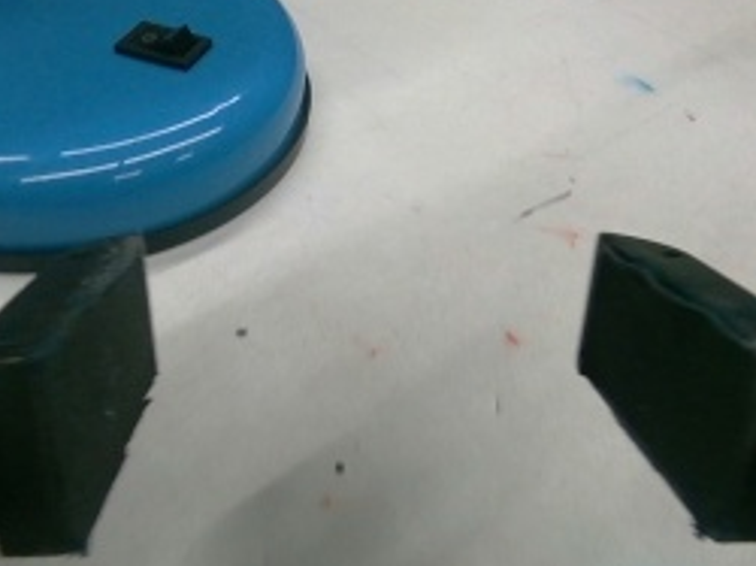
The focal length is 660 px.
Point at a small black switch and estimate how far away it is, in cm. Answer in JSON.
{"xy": [161, 46], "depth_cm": 17.1}
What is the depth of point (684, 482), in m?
0.081
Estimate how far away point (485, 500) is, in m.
0.130
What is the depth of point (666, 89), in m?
0.236
